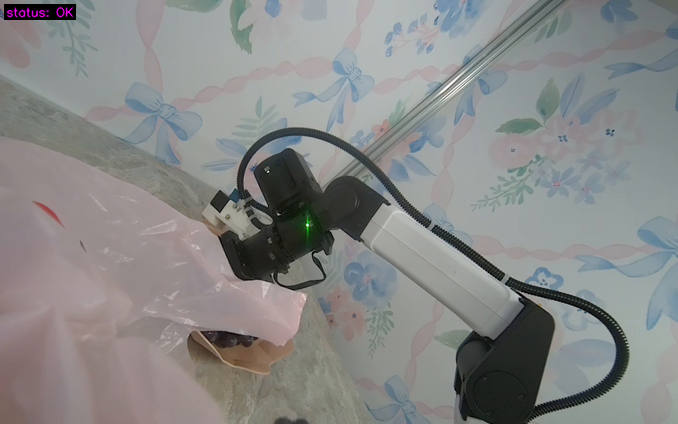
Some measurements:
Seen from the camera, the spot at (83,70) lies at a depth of 0.467 meters.
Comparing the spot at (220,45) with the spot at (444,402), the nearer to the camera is the spot at (220,45).
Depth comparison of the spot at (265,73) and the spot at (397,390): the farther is the spot at (397,390).
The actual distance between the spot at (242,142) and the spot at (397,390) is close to 0.663 meters.
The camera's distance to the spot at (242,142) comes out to 0.727 meters.
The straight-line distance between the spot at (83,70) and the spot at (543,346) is 0.696 meters.
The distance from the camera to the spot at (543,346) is 0.352 meters.
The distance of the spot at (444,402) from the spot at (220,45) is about 0.818 meters.
